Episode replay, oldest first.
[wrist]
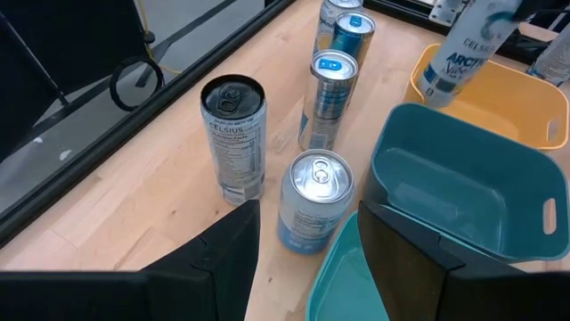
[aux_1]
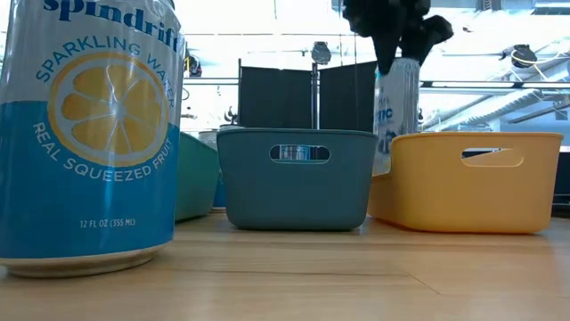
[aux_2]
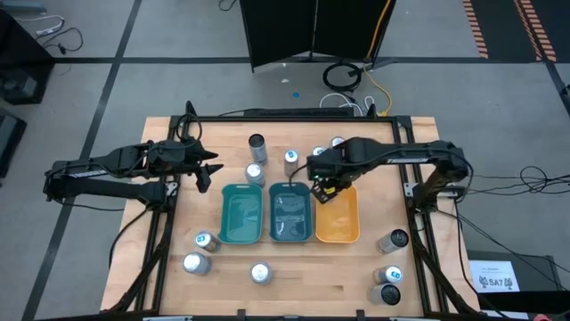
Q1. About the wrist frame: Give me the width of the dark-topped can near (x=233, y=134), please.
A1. About 5.1 centimeters.

